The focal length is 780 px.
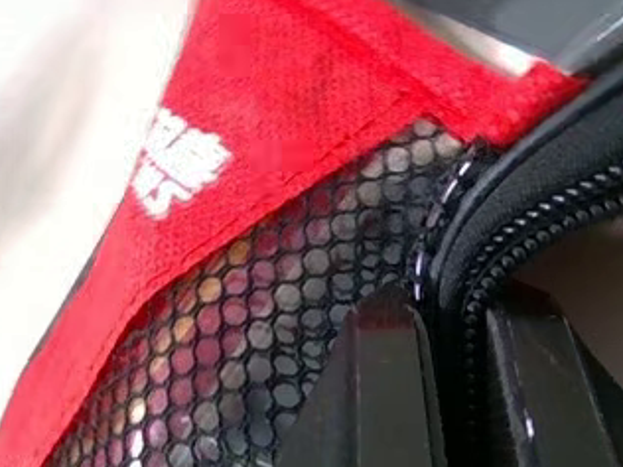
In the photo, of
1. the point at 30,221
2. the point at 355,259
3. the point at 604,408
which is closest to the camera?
the point at 604,408

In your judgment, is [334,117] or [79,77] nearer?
[334,117]

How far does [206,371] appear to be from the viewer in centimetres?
10.9

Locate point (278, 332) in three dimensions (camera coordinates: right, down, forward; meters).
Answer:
(-0.004, 0.013, 0.104)

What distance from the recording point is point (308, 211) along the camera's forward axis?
4.15 inches

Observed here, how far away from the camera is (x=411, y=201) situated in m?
0.096

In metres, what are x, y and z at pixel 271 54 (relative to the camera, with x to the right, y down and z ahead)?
(-0.006, -0.028, 0.122)

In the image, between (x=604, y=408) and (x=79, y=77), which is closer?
(x=604, y=408)

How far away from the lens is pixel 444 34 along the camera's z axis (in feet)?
0.373

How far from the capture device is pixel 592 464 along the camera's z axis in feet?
0.204

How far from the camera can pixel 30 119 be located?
0.806 ft

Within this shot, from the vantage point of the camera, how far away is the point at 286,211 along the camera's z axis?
107 mm

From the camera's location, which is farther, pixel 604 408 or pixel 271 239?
pixel 271 239

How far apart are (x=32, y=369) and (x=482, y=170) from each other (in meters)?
0.108

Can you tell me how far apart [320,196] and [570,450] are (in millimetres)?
52

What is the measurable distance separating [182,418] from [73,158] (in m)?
0.135

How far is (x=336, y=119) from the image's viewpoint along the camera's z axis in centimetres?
10.6

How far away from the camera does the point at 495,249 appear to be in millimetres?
80

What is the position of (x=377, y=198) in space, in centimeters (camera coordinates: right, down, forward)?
(0.9, -0.5, 10.0)

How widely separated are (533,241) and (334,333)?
0.102 ft

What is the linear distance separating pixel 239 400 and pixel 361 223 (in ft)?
0.094

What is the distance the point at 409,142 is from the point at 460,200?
0.047 feet

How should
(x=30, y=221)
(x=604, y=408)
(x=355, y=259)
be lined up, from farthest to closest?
(x=30, y=221) > (x=355, y=259) > (x=604, y=408)
